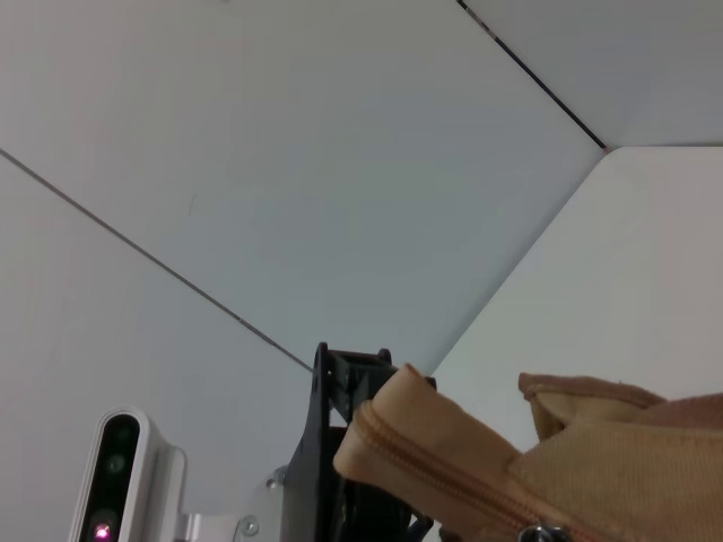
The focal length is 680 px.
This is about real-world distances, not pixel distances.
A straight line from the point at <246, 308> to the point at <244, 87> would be 22 centimetres long.
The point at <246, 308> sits 71 centimetres from the camera.
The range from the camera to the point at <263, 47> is 67 centimetres.
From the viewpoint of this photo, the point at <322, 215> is 71 centimetres away.
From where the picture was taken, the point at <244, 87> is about 67 centimetres away.
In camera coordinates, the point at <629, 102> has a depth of 67 centimetres.
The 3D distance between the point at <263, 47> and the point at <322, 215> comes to 17 centimetres.
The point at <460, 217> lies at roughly 75 centimetres from the camera.
